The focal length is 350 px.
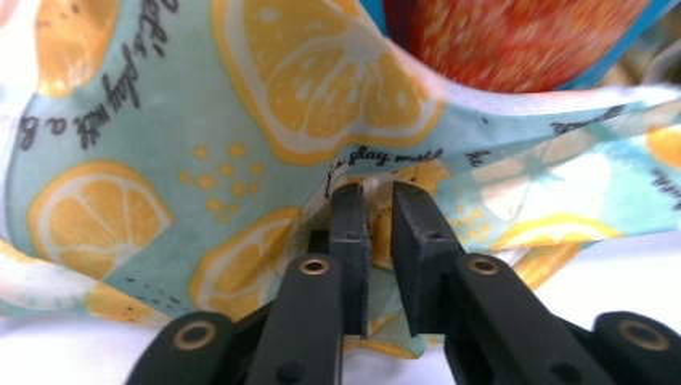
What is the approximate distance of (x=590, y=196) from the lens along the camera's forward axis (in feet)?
0.42

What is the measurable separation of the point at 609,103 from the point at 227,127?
11.4cm

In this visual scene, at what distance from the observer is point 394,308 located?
10.7 centimetres

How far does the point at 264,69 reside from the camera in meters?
0.07

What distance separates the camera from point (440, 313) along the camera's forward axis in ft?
0.26

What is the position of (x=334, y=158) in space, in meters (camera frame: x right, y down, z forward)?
(-0.002, -0.009, 0.092)

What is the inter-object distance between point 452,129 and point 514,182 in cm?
4.1

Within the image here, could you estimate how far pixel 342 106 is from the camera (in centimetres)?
9.9

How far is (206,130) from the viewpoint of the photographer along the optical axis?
0.08m

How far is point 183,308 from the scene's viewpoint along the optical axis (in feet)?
0.32

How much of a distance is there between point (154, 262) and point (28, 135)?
0.04 metres

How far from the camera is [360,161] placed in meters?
0.10

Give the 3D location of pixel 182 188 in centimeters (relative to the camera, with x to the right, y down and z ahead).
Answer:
(-3.8, -0.1, 8.4)

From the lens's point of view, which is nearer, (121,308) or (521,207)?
(121,308)

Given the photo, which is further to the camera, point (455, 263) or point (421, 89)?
point (421, 89)

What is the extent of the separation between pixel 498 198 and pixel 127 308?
0.12 metres

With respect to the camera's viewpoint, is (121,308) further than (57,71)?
Yes

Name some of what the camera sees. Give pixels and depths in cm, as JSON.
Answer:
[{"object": "fruit-print bag", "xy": [161, 145], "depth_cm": 7.9}]
